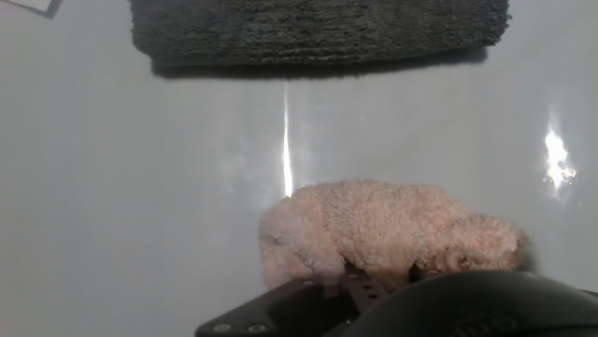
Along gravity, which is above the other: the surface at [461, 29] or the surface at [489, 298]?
the surface at [489, 298]

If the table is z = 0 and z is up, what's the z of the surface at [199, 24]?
3.7 cm

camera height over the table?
23.3 cm

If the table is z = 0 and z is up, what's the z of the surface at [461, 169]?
0.0 cm

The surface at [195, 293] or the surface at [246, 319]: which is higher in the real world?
the surface at [246, 319]

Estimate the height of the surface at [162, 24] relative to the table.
3.7 cm

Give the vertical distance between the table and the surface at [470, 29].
3.2 cm

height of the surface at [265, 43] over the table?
3.2 cm

